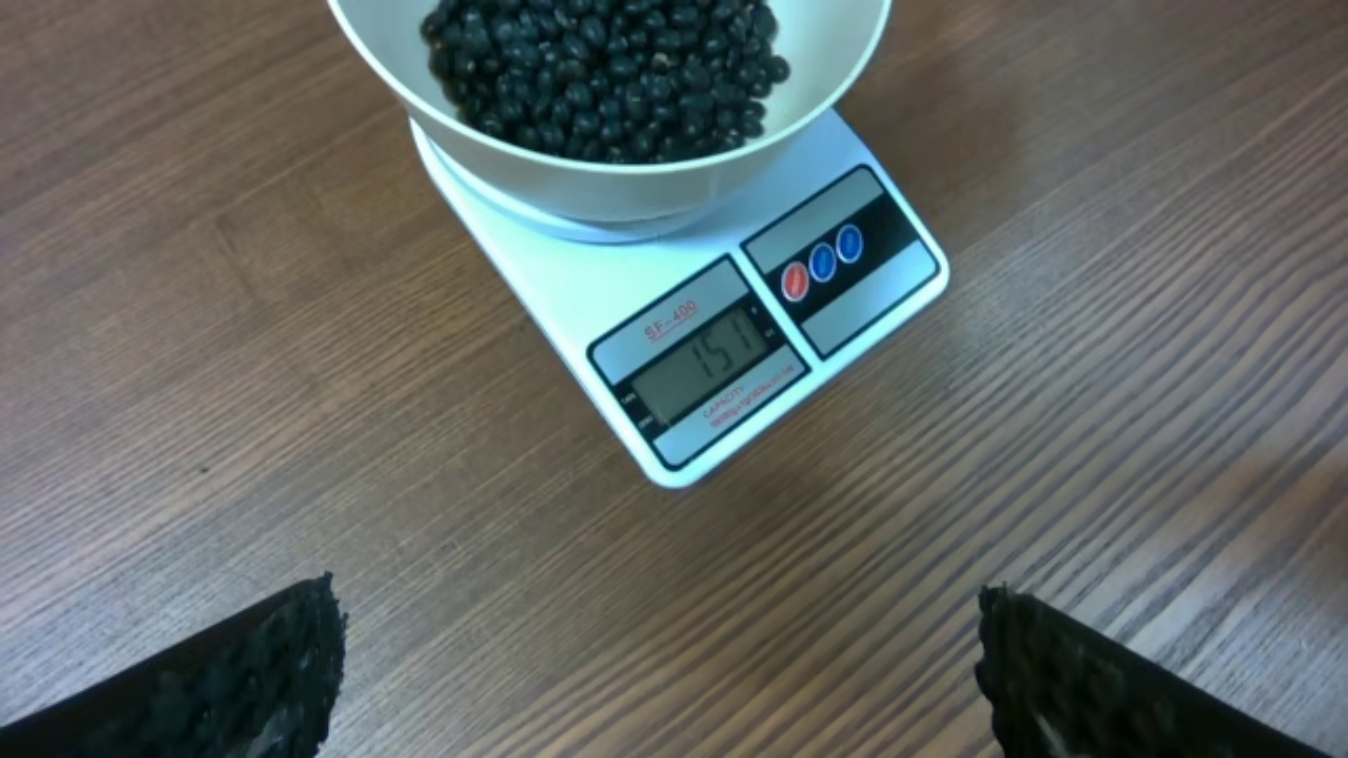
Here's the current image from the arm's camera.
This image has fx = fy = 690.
line length the bowl at (597, 192) to the display at (727, 346) = 8.8 cm
the display at (727, 346) - width = 2.0 cm
the bowl at (597, 192) or the display at (727, 346) in front = the bowl
the display at (727, 346) span = 5.0 cm
